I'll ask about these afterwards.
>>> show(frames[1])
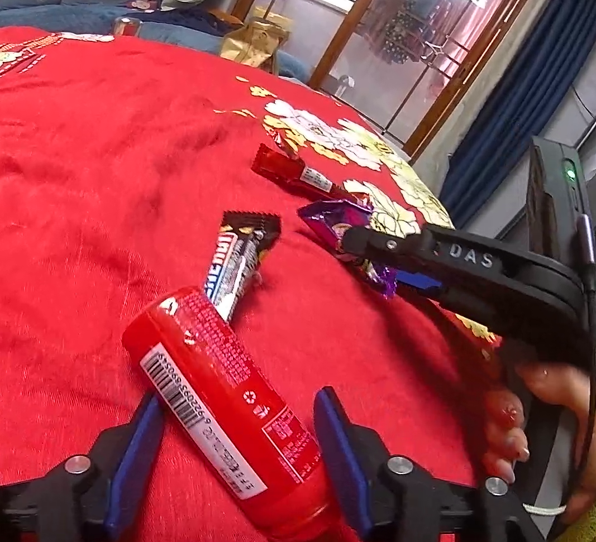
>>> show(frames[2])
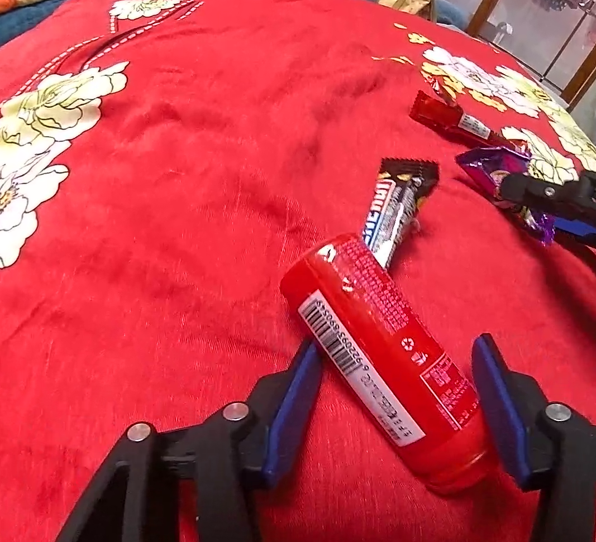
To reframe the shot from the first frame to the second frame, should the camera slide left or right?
left
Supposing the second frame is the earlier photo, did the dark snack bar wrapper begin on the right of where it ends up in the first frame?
yes
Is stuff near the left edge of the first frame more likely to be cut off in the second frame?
no
